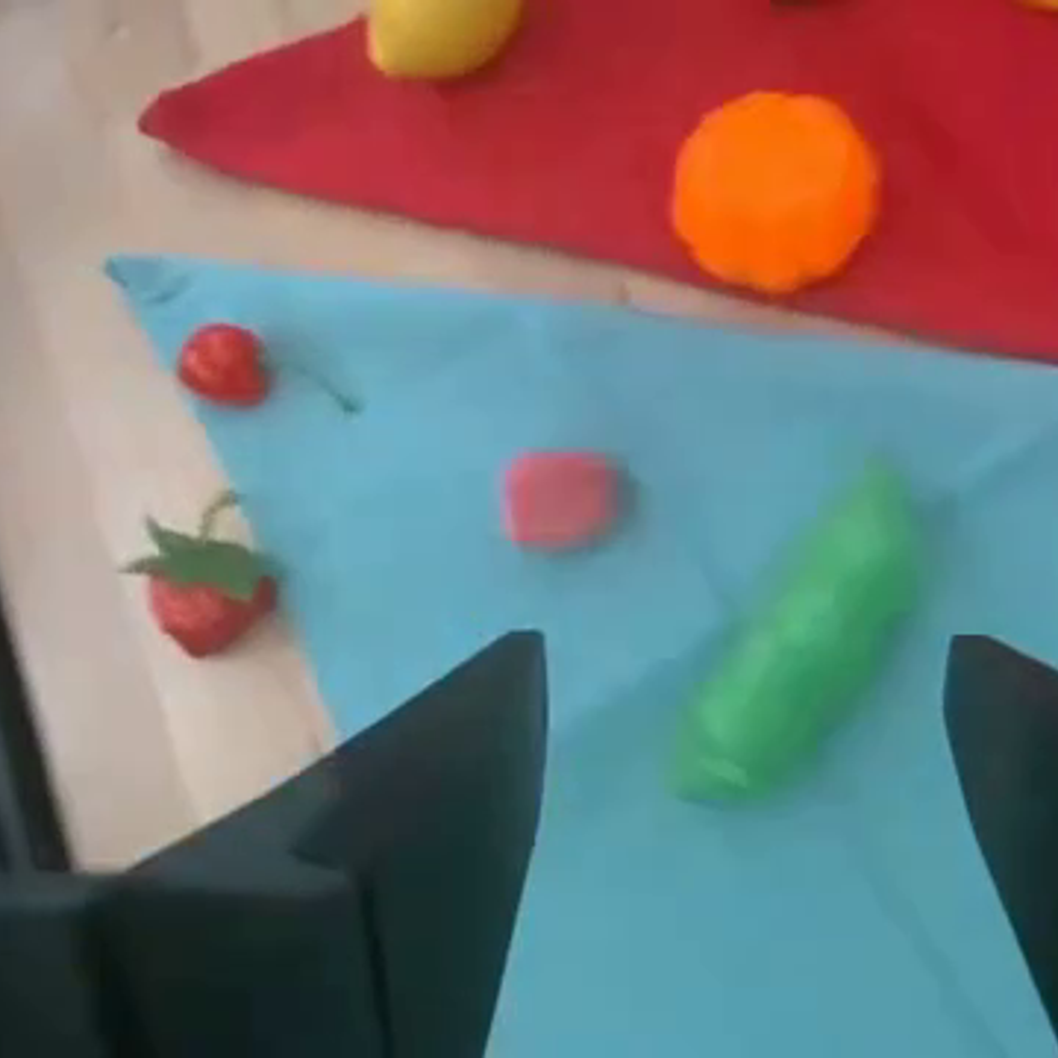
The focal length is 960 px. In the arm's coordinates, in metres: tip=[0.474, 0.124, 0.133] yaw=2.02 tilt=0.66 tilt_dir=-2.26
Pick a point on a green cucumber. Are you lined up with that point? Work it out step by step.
Green cucumber: pixel (809, 636)
Going straight down, the gripper lands at: (883, 717)
Error right in the picture ≈ -0.013 m
Error up in the picture ≈ 0.019 m
Picture right, in the arm's axes = (cos(yaw), sin(yaw)) = (cos(2.02), sin(2.02)) = (-0.434, 0.901)
Picture up, in the arm's axes = (-sin(yaw), cos(yaw)) = (-0.901, -0.434)
Move = error right × picture right + error up × picture up = -0.013 × (-0.434, 0.901) + 0.019 × (-0.901, -0.434) = (-0.011, -0.020) m
Target = tip + move = (0.474, 0.124) + (-0.011, -0.020) = (0.463, 0.104) m
Length of the move = √((-0.011)² + (-0.020)²) = 0.023 m
Lined up (within 0.02 m)? 0.023 ≥ 0.02, so no
